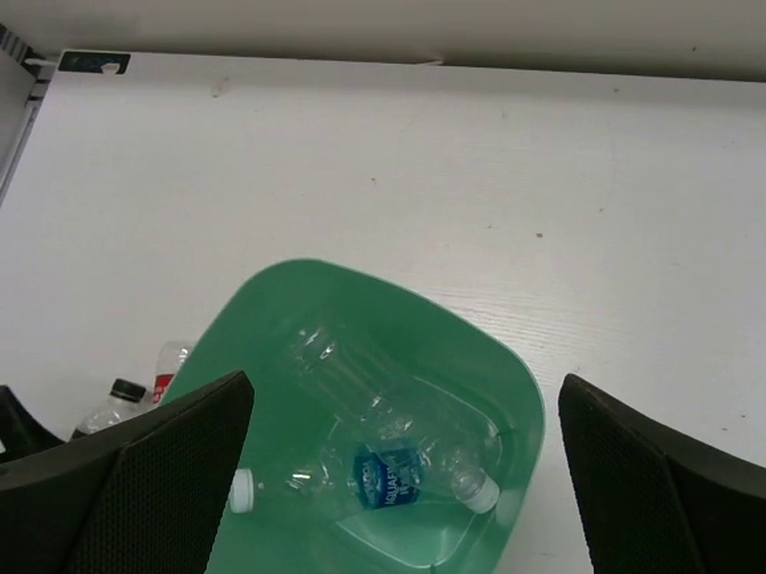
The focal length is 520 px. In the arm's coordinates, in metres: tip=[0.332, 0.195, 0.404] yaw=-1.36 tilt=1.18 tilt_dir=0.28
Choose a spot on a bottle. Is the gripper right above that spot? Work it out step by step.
Bottle: at (407, 420)
Where the gripper would land: (471, 447)
Offset right in the picture ≈ -0.048 m
Offset up in the picture ≈ 0.018 m
Picture right, in the arm's axes = (cos(yaw), sin(yaw)) = (cos(-1.36), sin(-1.36)) = (0.209, -0.978)
Picture up, in the arm's axes = (-sin(yaw), cos(yaw)) = (0.978, 0.209)
Move = offset right * picture right + offset up * picture up = -0.048 * (0.209, -0.978) + 0.018 * (0.978, 0.209) = (0.008, 0.051) m
Goal = tip + move = (0.332, 0.195) + (0.008, 0.051) = (0.340, 0.246) m
Distance to move = sqrt(0.008^2 + 0.051^2) = 0.052 m
Lined up (within 0.02 m)? 0.052 >= 0.02, so no
